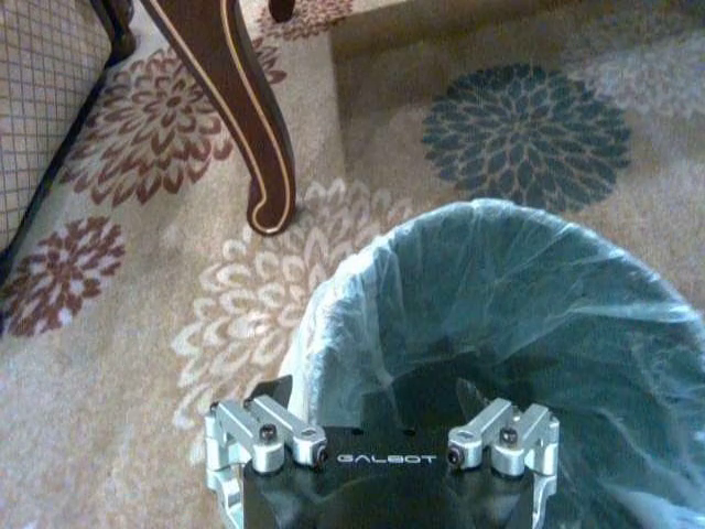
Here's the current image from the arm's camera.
the surface at (261, 348) distance from lens: 51.5cm
depth reading for the surface at (446, 223): 24.8cm
closest to lens, the surface at (537, 155) or the surface at (641, 375): the surface at (641, 375)
the surface at (192, 421) or the surface at (514, 108) in front: the surface at (192, 421)
line length the surface at (261, 348) to the surface at (641, 375): 43.3cm
the surface at (514, 108) → the surface at (192, 421) length: 70.0cm
